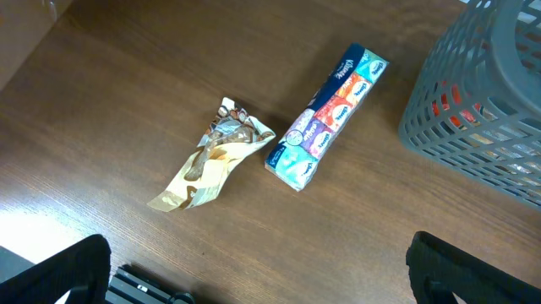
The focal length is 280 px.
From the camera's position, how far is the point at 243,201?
1.519 ft

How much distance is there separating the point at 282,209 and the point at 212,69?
0.939ft

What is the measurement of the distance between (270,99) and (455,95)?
289mm

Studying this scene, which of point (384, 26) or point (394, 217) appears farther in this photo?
point (384, 26)

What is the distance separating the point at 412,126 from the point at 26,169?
25.25 inches

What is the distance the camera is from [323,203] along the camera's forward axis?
18.42 inches

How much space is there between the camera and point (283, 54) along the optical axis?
20.71 inches

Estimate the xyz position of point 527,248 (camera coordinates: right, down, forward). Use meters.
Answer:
(0.437, 0.164, 0.465)

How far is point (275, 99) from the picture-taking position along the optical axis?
0.505m

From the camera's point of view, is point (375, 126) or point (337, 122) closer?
point (337, 122)

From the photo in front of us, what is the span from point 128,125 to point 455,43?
527mm

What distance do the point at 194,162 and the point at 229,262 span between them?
17.1cm

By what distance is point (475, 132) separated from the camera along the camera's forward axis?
0.316 m

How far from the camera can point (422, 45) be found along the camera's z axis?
0.544 metres

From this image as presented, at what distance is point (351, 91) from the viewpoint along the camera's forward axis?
0.449m

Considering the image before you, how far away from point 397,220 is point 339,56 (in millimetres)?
322

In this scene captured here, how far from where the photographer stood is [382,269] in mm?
448

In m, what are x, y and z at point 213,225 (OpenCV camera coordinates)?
(-0.096, 0.121, 0.453)

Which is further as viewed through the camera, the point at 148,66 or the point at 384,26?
the point at 384,26

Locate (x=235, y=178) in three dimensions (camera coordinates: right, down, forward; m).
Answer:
(-0.062, 0.044, 0.471)

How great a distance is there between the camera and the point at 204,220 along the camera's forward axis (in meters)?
0.454
